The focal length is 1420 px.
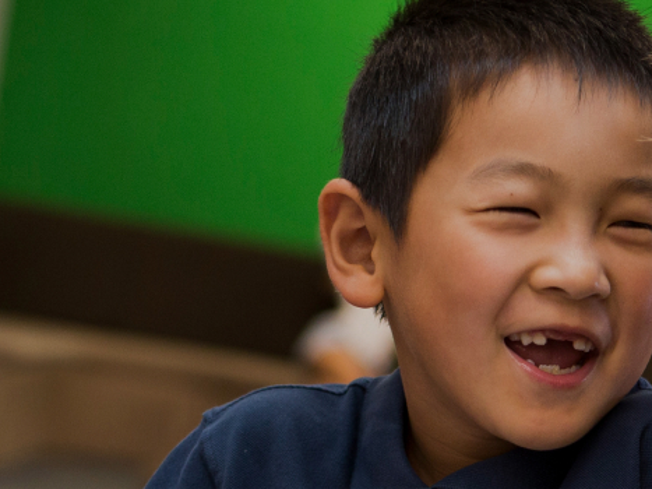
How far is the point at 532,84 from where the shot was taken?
0.72 m

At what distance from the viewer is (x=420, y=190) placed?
756 millimetres

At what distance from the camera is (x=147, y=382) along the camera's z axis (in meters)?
4.69

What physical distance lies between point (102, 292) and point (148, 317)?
191mm

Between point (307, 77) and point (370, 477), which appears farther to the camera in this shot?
point (307, 77)

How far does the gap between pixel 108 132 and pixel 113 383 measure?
4.23 feet

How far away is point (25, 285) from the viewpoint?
5.31 metres

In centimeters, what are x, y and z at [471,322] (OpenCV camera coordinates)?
(7, 4, 71)

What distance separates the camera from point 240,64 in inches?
216

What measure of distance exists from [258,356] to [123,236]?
0.68 m

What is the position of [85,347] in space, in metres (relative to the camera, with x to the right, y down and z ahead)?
(-0.78, 0.34, 4.80)

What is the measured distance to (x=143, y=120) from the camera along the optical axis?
562 centimetres

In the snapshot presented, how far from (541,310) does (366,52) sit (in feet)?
0.89

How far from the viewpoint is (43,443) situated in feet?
15.9

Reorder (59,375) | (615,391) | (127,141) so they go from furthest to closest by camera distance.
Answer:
(127,141) → (59,375) → (615,391)

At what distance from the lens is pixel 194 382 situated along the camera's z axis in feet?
15.2

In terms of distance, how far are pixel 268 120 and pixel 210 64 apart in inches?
12.3

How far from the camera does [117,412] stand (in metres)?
4.73

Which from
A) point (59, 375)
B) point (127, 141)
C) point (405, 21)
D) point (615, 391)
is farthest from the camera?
point (127, 141)

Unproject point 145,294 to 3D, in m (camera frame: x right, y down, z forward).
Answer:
(-0.63, 0.18, 5.20)

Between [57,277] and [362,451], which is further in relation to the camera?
[57,277]

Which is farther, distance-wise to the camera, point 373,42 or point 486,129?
point 373,42

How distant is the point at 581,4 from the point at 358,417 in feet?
0.90
